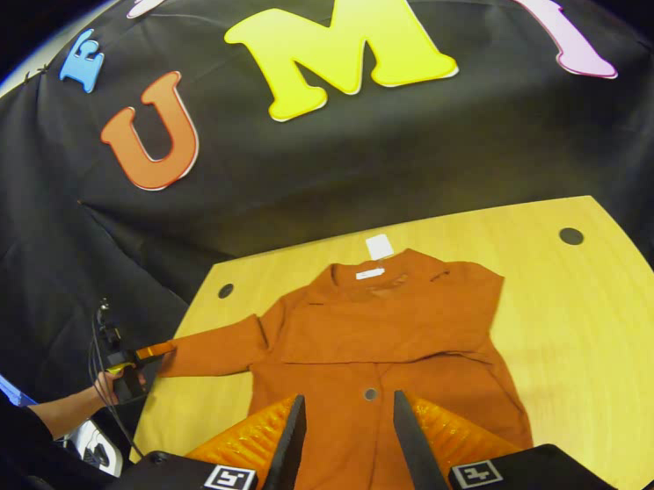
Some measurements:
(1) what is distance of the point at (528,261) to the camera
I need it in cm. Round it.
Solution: 44
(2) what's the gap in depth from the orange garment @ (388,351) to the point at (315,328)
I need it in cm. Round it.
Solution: 10
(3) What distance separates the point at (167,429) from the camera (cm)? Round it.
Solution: 42
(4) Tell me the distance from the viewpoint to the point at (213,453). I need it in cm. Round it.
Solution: 7
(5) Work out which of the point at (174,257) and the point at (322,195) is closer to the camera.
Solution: point at (322,195)
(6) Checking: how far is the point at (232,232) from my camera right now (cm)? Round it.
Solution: 74
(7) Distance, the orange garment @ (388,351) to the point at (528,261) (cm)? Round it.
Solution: 33
